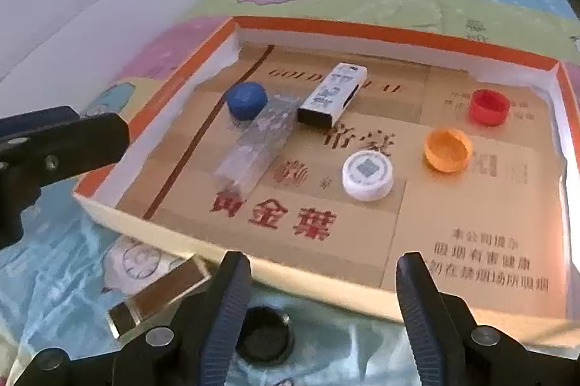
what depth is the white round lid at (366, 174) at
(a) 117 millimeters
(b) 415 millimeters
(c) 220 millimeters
c
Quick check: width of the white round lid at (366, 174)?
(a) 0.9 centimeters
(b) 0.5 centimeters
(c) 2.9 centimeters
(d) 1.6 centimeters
c
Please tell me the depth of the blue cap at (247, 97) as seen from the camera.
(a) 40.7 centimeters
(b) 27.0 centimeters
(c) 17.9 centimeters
b
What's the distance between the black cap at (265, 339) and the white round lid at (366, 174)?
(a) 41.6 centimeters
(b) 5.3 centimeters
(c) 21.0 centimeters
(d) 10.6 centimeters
d
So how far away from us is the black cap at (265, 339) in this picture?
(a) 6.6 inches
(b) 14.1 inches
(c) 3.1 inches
a
